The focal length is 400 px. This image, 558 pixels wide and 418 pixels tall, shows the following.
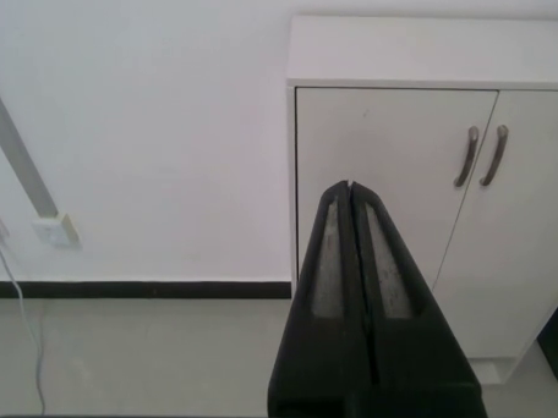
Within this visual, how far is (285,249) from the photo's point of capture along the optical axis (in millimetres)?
1147

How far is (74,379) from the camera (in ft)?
3.705

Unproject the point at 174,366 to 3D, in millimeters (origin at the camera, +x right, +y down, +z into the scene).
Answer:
(-287, 438, 1137)

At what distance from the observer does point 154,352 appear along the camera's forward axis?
1.169 meters

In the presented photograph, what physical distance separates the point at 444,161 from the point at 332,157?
172 mm

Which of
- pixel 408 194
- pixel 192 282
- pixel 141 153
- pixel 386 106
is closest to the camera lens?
pixel 386 106

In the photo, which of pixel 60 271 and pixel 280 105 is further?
pixel 60 271

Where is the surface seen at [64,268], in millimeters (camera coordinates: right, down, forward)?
(-622, 174, 1226)

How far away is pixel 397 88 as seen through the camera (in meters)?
0.510

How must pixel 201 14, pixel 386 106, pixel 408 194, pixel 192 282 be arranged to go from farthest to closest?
pixel 192 282, pixel 201 14, pixel 408 194, pixel 386 106

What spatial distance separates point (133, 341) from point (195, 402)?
0.883 ft

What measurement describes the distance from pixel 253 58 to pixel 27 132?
0.540m

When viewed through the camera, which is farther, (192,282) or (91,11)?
(192,282)

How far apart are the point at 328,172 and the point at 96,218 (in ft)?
2.458

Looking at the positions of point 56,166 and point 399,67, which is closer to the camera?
point 399,67

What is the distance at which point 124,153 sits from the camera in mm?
964

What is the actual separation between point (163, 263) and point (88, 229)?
0.711 feet

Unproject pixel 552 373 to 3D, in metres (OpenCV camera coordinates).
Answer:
(0.781, 0.471, 1.061)

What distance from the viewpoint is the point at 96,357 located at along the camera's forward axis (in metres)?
1.170

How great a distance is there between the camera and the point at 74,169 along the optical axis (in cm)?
99.8

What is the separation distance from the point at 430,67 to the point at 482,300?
1.704 feet

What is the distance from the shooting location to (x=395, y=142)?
1.838 ft

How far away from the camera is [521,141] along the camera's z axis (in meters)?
0.555
